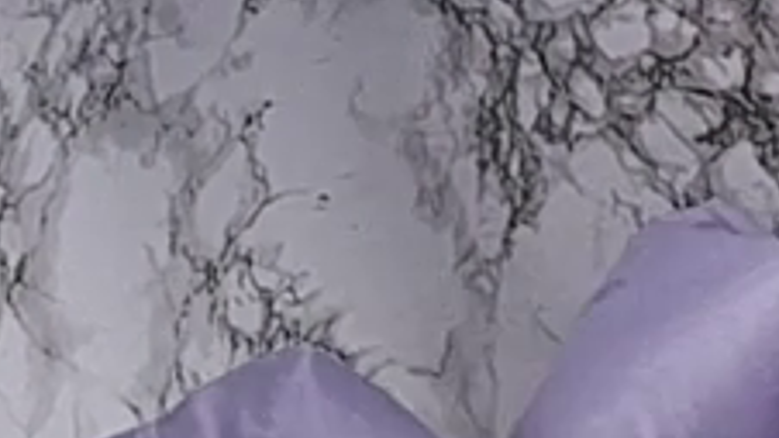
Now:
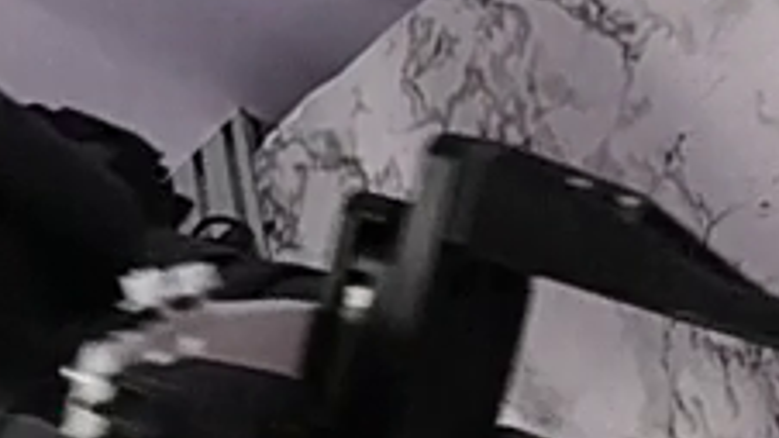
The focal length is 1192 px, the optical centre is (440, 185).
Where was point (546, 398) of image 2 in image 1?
[54, 328]
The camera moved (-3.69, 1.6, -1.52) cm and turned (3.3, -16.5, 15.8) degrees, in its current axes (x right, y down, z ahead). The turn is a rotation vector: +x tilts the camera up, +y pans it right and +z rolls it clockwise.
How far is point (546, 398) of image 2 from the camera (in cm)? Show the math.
Same point in image 1: (54, 328)
Lens distortion: too large to triangulate
Depth by eye ~ 46.8 cm
